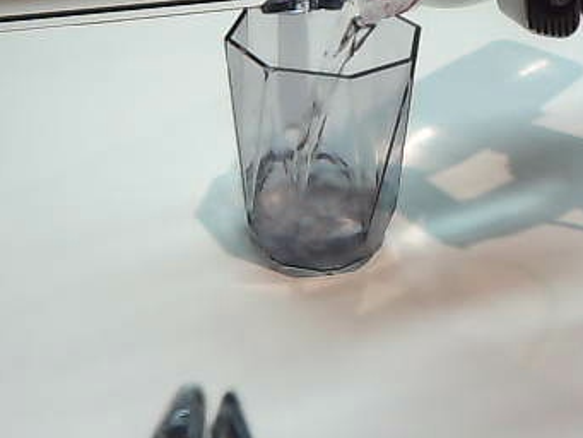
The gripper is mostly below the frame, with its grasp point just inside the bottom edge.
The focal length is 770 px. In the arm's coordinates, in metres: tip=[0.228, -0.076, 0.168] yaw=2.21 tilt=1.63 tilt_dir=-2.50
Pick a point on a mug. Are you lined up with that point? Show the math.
Mug: at (322, 147)
Where the gripper would land, going straight down: below the image
Gap right in the image ~ 0.021 m
Gap up in the image ~ 0.200 m
Image right, in the arm's axes = (cos(yaw), sin(yaw)) = (cos(2.21), sin(2.21)) = (-0.597, 0.803)
Image up, in the arm's axes = (-sin(yaw), cos(yaw)) = (-0.803, -0.597)
Move = gap right * image right + gap up * image up = 0.021 * (-0.597, 0.803) + 0.200 * (-0.803, -0.597) = (-0.173, -0.103) m
Goal = tip + move = (0.228, -0.076) + (-0.173, -0.103) = (0.055, -0.179) m
Length of the move = sqrt((-0.173)**2 + (-0.103)**2) = 0.201 m
Lined up (within 0.02 m)? 0.201 >= 0.02, so no
